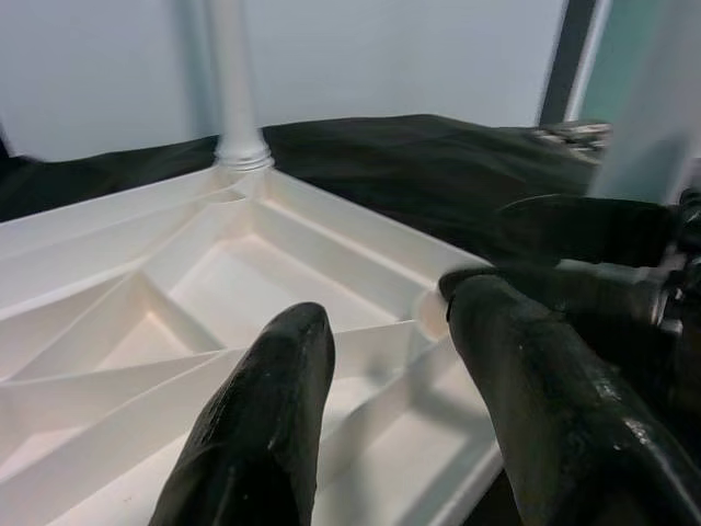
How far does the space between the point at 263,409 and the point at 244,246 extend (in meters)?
0.276

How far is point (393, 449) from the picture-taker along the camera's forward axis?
19.0 cm

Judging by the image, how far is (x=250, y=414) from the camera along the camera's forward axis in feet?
0.201

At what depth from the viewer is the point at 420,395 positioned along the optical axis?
21.1cm

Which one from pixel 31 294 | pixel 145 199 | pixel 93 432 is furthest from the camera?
pixel 145 199

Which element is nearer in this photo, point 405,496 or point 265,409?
point 265,409

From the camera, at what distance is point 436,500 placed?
0.557ft

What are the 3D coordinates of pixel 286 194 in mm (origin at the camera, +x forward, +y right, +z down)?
(353, -53, -53)

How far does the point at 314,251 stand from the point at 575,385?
256 millimetres

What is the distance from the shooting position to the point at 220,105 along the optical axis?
348 millimetres

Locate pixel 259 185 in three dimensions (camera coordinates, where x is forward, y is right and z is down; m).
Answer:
(0.365, -0.077, -0.062)

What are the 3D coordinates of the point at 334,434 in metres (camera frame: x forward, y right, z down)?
(0.184, -0.008, 0.071)

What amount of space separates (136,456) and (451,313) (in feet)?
0.485

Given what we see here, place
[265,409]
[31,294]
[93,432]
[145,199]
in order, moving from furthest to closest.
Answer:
[145,199] → [31,294] → [93,432] → [265,409]

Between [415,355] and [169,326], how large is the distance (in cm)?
13.7

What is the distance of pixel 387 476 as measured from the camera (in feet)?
0.590

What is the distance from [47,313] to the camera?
0.242 meters

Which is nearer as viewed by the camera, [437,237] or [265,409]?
[265,409]

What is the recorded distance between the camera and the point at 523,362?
0.068 meters

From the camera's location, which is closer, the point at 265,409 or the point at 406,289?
the point at 265,409

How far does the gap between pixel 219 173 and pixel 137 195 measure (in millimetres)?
68

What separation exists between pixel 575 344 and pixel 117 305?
24.9cm

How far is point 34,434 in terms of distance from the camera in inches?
7.37
